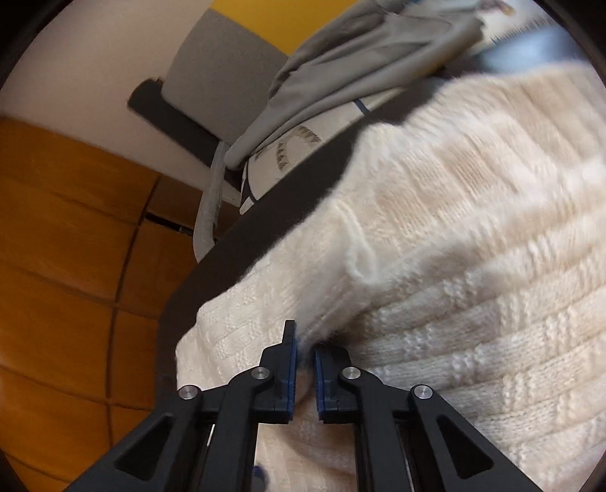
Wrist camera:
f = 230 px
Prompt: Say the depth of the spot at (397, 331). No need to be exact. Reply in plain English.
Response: That's 10 cm.

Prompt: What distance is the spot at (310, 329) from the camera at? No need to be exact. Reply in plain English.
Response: Maybe 12 cm.

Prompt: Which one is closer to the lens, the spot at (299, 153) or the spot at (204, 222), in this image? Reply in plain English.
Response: The spot at (299, 153).

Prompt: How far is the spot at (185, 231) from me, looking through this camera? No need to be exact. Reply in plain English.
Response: 103 cm or so.

